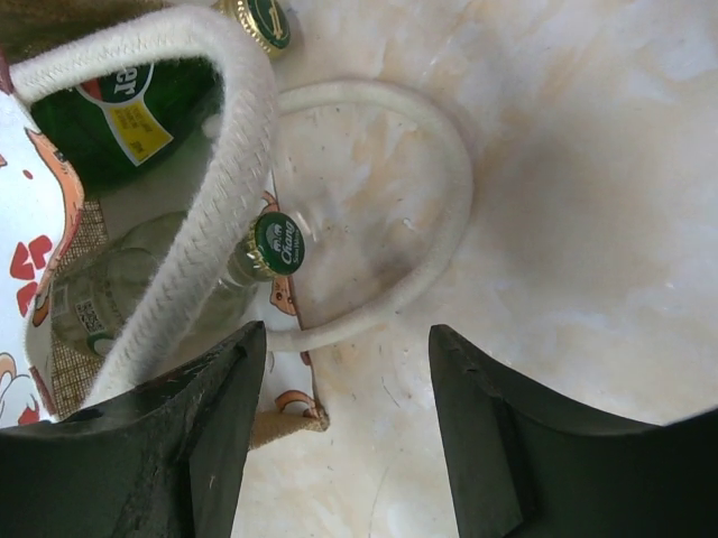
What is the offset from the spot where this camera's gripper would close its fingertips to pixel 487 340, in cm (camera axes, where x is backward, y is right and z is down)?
(-2.6, 5.5, 0.7)

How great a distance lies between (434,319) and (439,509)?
0.304 feet

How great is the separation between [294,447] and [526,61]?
0.220m

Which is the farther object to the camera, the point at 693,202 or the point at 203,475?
the point at 693,202

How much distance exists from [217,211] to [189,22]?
51 millimetres

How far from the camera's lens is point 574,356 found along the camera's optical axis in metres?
0.159

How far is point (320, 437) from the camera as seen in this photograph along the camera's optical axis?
9.30 inches

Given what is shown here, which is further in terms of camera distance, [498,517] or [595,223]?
[595,223]

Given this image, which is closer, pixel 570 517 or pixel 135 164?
pixel 570 517

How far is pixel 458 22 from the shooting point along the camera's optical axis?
157mm

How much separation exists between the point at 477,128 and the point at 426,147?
0.021m

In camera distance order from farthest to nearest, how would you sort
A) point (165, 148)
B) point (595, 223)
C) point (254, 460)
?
point (254, 460) → point (165, 148) → point (595, 223)

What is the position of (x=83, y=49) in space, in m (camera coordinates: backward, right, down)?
(-0.122, -0.077, -0.063)

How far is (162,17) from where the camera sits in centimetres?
11.3

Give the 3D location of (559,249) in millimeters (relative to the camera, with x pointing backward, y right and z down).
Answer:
(-154, 71, -8)

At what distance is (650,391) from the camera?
0.148 metres

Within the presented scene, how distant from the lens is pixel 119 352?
0.351 feet

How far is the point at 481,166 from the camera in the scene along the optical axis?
0.535ft

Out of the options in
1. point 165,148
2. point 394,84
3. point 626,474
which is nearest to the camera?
point 626,474

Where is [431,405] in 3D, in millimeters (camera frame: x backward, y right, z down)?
(-195, 32, 59)

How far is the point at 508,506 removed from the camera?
0.247ft

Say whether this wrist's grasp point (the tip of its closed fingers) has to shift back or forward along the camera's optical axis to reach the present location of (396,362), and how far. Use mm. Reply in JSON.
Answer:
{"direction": "forward", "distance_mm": 52}

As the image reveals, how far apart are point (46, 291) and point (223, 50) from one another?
0.398 feet

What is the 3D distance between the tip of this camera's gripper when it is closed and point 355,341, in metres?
0.063

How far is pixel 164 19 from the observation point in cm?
11.2

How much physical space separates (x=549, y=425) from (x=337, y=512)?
0.211m

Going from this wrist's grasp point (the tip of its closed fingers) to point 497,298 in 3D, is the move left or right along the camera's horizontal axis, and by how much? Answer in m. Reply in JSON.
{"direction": "right", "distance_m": 0.057}
